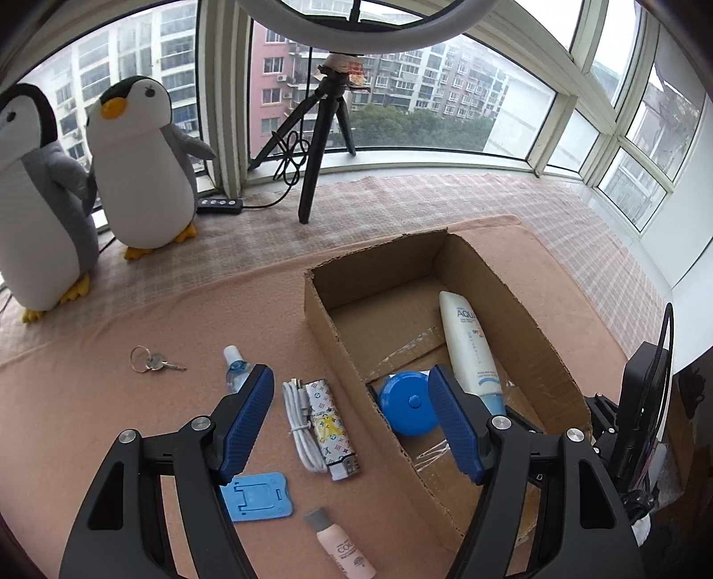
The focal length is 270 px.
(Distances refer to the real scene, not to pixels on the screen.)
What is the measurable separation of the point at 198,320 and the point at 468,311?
0.846ft

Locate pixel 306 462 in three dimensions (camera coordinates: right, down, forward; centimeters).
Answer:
(-3.1, 11.7, 16.5)

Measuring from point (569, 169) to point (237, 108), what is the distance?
1.39 meters

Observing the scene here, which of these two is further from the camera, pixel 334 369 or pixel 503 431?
pixel 334 369

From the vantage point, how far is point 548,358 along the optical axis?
20.1 cm

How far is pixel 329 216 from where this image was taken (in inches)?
13.91

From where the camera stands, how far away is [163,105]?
6.84 inches

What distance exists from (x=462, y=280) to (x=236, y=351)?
0.23 m

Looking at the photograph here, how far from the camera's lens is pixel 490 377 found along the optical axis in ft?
0.66

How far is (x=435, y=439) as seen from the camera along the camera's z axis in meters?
0.19

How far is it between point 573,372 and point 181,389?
0.43 m

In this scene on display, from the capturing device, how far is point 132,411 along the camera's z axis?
165mm

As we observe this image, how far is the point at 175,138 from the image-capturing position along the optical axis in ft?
0.69

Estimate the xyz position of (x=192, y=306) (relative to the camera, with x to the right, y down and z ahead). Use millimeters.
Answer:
(-156, 11, 238)

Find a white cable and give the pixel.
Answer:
(303, 428)

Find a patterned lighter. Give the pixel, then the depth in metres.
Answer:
(332, 428), 0.187 metres

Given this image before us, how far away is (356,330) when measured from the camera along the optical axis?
0.25 m

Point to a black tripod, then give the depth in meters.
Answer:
[321, 147], 0.290 meters

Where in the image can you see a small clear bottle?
(235,370)

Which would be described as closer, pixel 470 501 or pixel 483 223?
pixel 470 501

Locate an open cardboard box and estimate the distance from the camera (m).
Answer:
(526, 330), 0.218 m

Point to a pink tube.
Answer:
[343,548]

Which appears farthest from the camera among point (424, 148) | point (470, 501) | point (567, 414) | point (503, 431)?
point (424, 148)
